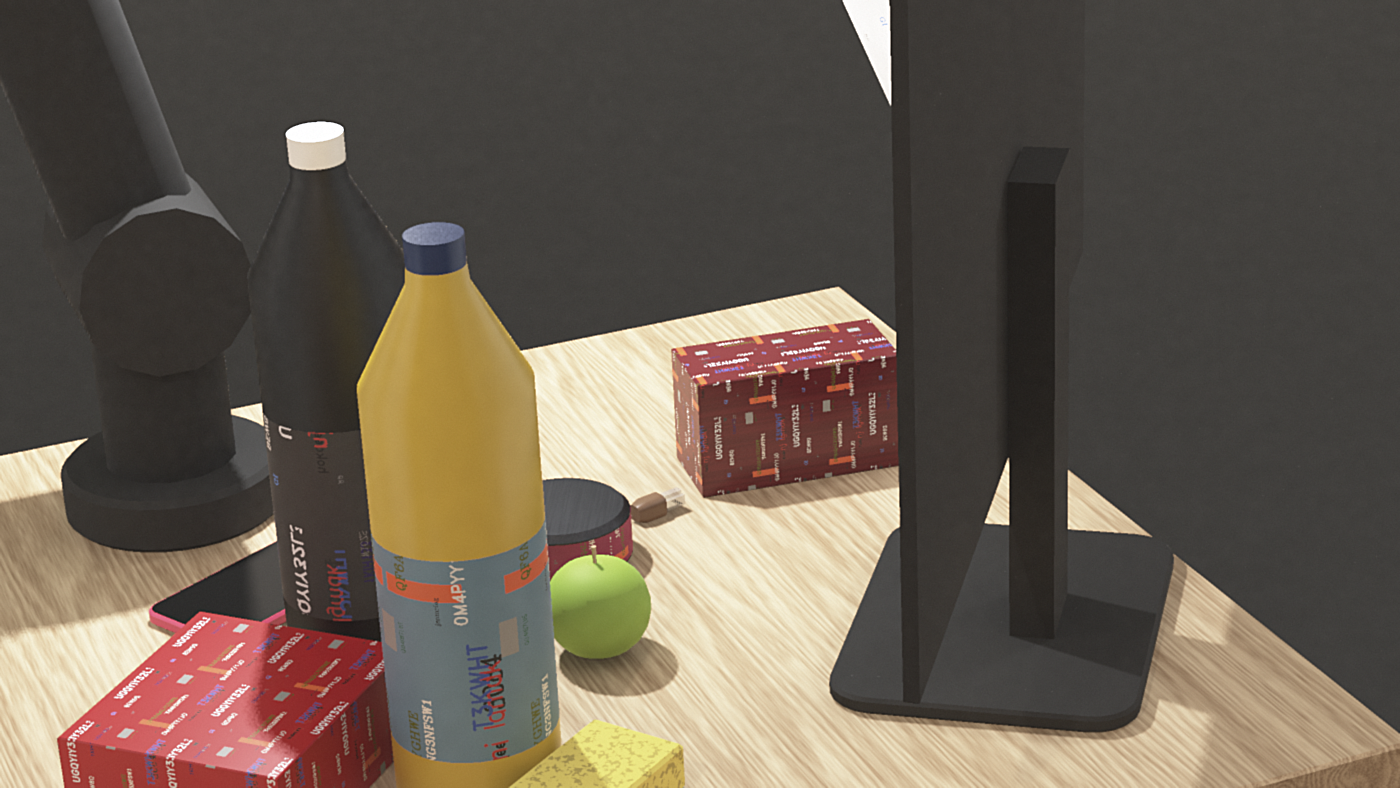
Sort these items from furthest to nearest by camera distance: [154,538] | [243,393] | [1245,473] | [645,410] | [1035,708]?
[243,393], [1245,473], [645,410], [154,538], [1035,708]

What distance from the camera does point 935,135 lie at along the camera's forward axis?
1.389 meters

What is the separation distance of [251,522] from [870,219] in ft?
8.688

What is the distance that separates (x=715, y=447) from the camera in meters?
1.901

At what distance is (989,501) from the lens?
1620mm

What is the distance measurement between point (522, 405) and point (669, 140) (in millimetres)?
3342

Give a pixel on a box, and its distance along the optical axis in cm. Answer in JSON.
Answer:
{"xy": [238, 713], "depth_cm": 158.0}

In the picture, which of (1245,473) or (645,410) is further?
(1245,473)

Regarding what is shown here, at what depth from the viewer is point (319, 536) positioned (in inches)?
66.26

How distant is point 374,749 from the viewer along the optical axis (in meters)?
1.615

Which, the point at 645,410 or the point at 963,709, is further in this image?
the point at 645,410

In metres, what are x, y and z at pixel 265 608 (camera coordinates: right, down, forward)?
(-0.253, 0.125, 1.788)

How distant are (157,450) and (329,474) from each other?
250 mm

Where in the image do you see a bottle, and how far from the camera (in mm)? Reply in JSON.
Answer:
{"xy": [313, 374], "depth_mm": 1641}

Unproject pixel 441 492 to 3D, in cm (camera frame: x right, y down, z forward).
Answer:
(-12.6, 4.8, 149.5)

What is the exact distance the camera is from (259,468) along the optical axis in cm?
190.0

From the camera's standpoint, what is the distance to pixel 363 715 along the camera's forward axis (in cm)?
159.9

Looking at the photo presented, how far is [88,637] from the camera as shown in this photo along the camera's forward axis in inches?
70.18

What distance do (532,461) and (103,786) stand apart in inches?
11.08
